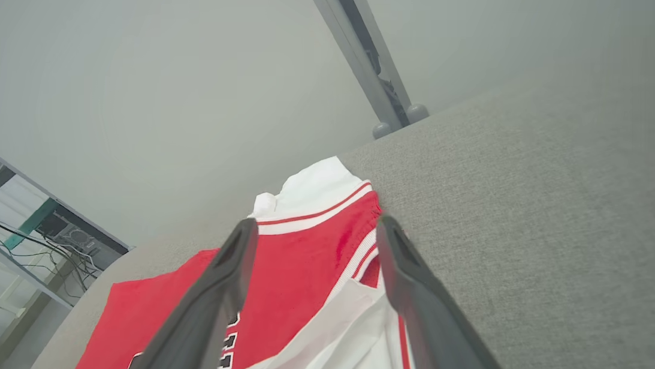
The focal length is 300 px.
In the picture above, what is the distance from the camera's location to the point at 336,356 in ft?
0.520

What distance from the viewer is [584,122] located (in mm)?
210

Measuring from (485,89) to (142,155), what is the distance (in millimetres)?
807

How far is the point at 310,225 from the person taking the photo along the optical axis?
0.889ft

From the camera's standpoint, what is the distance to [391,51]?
0.549m

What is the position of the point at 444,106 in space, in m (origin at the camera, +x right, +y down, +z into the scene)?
(0.229, -0.153, 0.596)

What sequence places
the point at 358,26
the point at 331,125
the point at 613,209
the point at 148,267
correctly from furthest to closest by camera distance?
the point at 331,125
the point at 358,26
the point at 148,267
the point at 613,209

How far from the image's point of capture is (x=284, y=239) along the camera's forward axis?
0.275 metres

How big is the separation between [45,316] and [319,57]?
214.1 cm

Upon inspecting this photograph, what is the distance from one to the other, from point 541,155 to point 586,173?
0.105 ft

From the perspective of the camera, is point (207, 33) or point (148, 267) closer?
point (148, 267)

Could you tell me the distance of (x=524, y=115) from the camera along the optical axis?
0.248 m

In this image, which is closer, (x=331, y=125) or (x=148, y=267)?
(x=148, y=267)

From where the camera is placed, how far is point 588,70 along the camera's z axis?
24.7 cm

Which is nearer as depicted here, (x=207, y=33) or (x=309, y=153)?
(x=207, y=33)

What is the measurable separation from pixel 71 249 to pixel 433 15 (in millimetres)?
1700

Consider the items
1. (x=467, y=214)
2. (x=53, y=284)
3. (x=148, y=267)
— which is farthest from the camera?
(x=53, y=284)

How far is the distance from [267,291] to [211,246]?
16.5cm

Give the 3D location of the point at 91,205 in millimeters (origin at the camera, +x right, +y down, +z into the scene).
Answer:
(-741, 65, 872)

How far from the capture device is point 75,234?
130.2 centimetres

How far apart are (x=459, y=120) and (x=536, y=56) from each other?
0.358 meters

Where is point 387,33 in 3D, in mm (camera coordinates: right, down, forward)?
(103, -263, 532)

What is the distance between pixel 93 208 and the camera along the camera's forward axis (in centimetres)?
88.1
